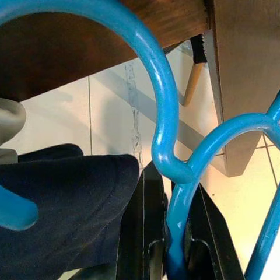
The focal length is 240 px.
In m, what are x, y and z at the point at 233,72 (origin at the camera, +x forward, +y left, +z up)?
(0.141, -0.056, 0.041)

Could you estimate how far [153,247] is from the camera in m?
0.064

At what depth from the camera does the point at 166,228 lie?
0.070 m

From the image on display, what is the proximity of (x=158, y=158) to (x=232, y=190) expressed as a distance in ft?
2.529

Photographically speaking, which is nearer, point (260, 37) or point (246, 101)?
point (260, 37)

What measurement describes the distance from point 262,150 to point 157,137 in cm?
80.4

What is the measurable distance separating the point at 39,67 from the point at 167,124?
0.094m

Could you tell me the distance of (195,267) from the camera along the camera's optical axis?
0.225ft

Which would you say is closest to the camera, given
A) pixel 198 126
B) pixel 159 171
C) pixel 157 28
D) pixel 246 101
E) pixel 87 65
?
pixel 159 171

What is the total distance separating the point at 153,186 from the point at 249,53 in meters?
0.095

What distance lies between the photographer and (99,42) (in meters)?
0.112

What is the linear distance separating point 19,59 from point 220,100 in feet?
0.447

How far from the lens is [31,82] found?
134 millimetres

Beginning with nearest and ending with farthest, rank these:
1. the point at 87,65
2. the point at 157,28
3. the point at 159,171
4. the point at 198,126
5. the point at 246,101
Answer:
the point at 159,171
the point at 157,28
the point at 87,65
the point at 246,101
the point at 198,126

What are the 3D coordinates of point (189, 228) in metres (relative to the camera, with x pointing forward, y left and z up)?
(0.069, -0.014, -0.026)

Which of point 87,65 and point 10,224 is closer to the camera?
point 10,224

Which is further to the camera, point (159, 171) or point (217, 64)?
point (217, 64)

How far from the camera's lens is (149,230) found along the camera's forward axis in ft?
0.218

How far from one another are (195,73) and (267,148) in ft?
1.139

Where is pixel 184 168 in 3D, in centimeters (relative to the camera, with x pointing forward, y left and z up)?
(6.5, -1.2, -0.8)

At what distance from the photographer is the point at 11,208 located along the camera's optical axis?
62mm

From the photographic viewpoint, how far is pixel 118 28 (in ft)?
0.190

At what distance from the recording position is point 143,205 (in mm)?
74
